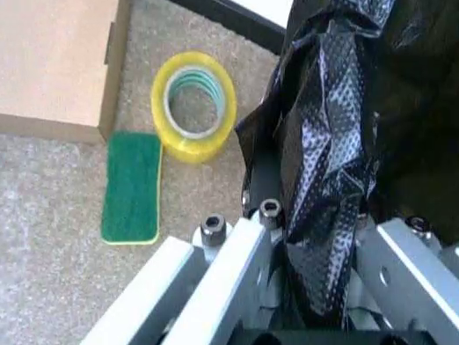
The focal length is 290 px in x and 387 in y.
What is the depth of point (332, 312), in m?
0.09
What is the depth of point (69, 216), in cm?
36.4
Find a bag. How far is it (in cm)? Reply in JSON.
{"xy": [334, 147], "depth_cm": 8.8}
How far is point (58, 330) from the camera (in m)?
0.33
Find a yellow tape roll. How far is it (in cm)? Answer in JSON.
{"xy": [194, 105], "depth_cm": 45.6}
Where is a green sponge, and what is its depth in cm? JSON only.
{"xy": [133, 187], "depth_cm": 37.6}
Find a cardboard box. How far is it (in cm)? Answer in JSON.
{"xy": [48, 34], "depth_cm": 35.6}
